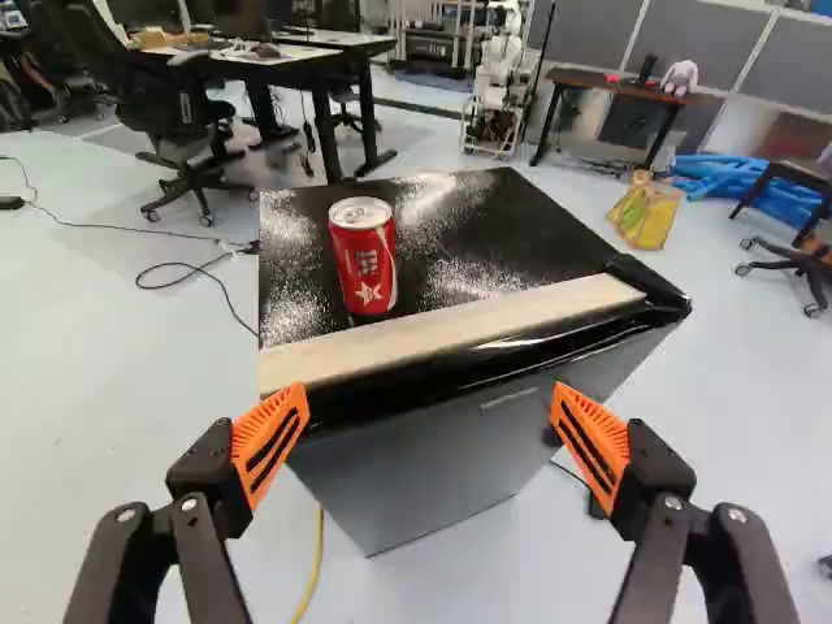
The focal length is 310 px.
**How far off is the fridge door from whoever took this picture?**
15.6 in

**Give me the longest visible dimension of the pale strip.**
16.6 in

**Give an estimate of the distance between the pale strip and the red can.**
4.6 in

